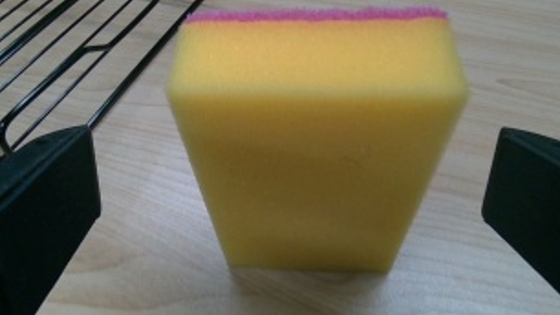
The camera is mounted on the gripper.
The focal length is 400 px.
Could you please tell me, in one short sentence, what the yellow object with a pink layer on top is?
It is a sponge.

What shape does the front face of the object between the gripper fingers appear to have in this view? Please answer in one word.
Trapezoid

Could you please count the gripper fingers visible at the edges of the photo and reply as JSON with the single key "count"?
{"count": 2}

gripper aperture needed for the sponge at (319, 134), in cm? Write numbers in words.
seven centimetres

